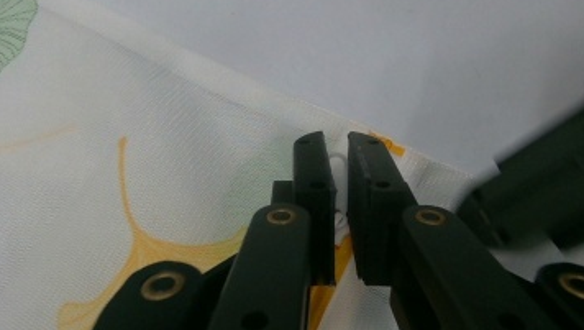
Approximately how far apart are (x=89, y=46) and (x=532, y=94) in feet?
0.540

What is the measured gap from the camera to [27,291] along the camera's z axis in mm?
100

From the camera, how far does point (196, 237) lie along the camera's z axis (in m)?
0.105

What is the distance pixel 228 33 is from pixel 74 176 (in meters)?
0.072

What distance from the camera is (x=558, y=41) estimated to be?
0.467 feet

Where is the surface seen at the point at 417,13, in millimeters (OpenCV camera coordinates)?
(52, -62, 144)

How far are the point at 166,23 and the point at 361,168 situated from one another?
0.329 feet

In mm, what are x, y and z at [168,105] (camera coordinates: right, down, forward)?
(-41, -20, 122)

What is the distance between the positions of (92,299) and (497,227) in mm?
106

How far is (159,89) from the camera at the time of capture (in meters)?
0.124

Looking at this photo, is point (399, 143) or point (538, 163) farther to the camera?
point (399, 143)

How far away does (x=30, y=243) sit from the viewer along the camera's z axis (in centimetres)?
10.4

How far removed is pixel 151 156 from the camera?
0.114 m

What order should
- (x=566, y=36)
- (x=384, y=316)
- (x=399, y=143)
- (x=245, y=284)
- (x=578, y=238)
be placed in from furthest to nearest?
(x=566, y=36), (x=399, y=143), (x=384, y=316), (x=578, y=238), (x=245, y=284)

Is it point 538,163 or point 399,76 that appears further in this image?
point 399,76

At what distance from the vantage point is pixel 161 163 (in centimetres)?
11.4

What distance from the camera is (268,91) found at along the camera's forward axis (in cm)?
12.6

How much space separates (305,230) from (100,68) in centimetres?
10.3

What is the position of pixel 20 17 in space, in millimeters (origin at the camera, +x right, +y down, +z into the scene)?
(-98, -53, 135)

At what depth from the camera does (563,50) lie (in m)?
0.141

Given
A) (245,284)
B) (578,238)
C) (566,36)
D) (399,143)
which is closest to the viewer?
(245,284)

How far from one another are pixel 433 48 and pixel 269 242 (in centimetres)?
11.3

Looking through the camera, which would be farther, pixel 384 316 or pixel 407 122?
pixel 407 122
